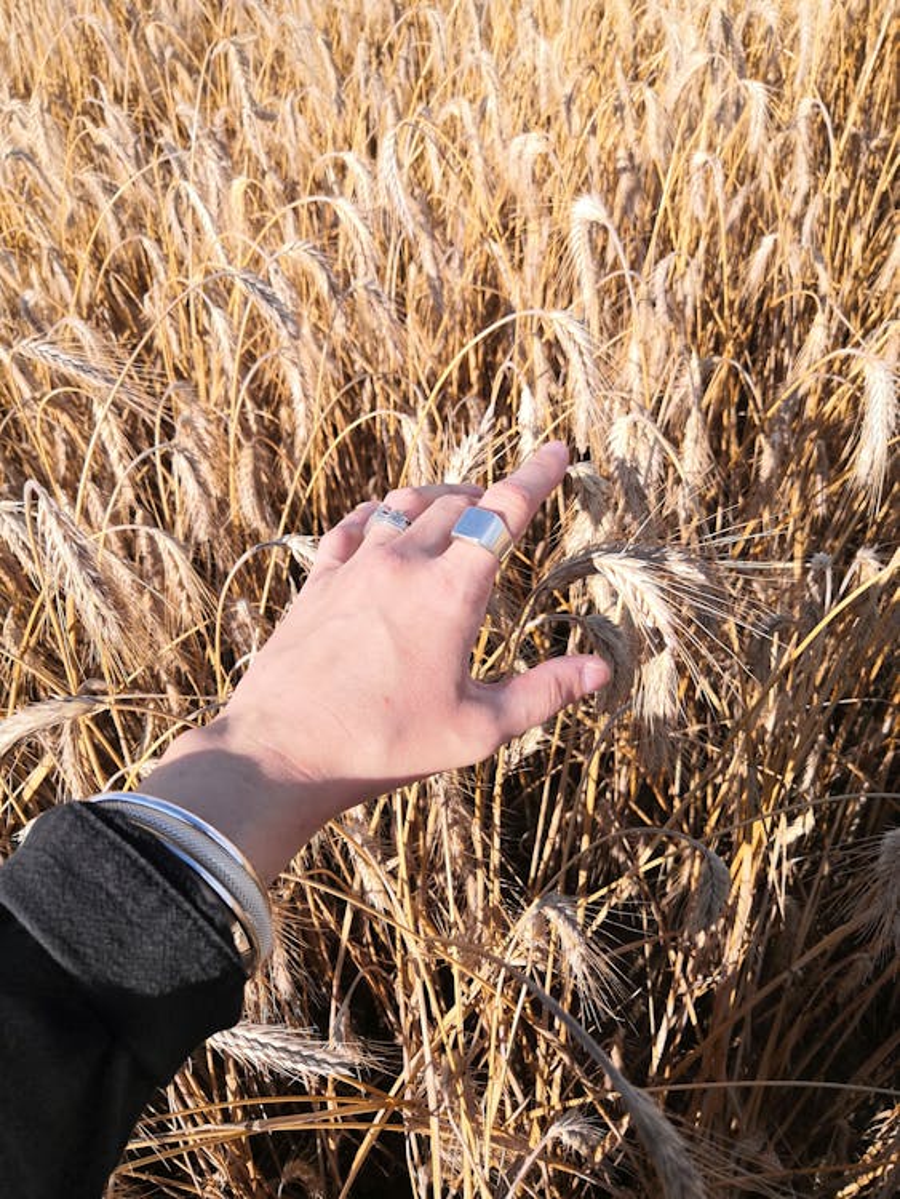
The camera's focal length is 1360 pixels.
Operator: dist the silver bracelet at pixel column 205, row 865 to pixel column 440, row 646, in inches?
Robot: ~4.7 in.
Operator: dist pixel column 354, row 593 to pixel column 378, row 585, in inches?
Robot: ~0.4 in.
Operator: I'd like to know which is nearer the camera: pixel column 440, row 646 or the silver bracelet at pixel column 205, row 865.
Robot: The silver bracelet at pixel column 205, row 865.
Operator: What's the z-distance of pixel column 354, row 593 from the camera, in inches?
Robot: ~20.0 in.
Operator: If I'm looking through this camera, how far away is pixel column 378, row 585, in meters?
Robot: ~0.503 m.
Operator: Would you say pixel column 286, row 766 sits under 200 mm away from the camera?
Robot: No.
